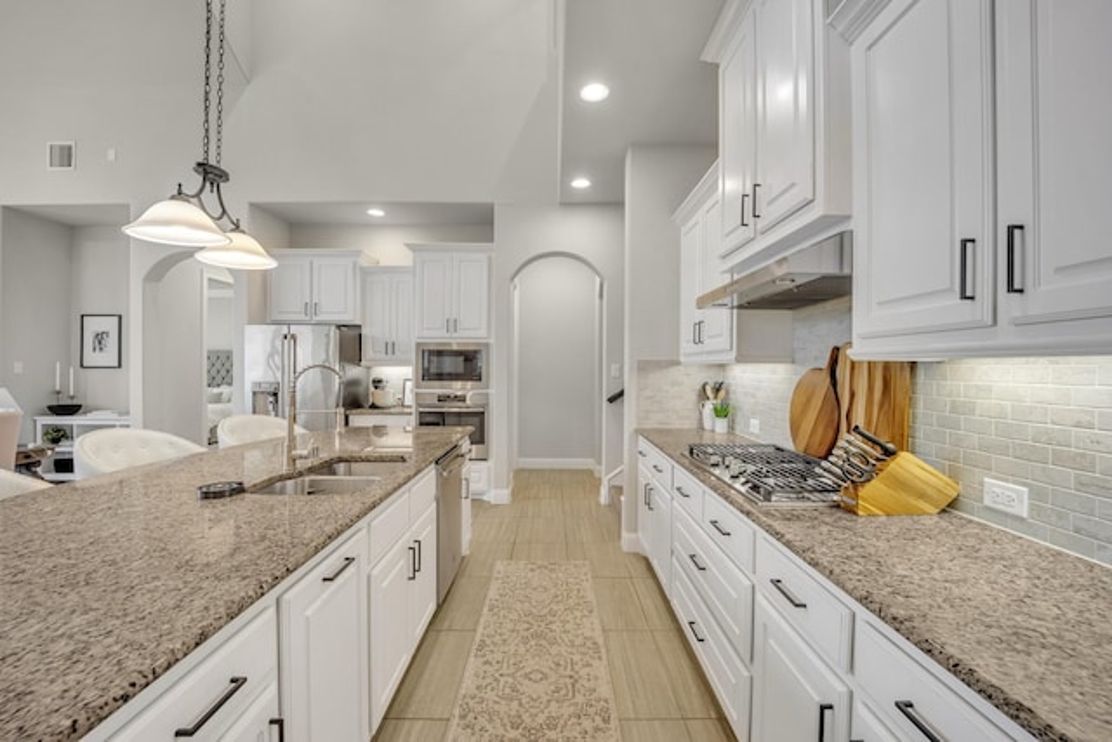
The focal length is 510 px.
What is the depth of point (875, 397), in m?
1.791
